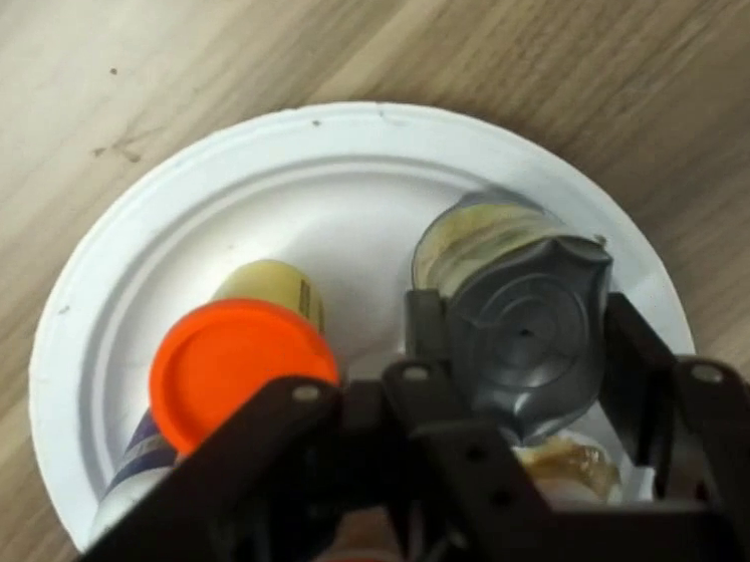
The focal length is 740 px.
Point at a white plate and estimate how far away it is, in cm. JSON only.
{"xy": [316, 186], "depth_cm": 23.0}
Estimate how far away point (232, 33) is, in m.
0.223
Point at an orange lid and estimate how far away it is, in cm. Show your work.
Position in the image: (241, 343)
Opposite edges: (151, 400), (310, 325)
Span in the image = √((310 − 151)² + (400 − 325)²) = 176 px
Actual span ≈ 4.8 cm
Distance from the camera = focal length × actual span ÷ span in the image = 740 × 4.8 ÷ 176 = 20.2 cm
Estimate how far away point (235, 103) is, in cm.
23.0
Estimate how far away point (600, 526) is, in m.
0.093
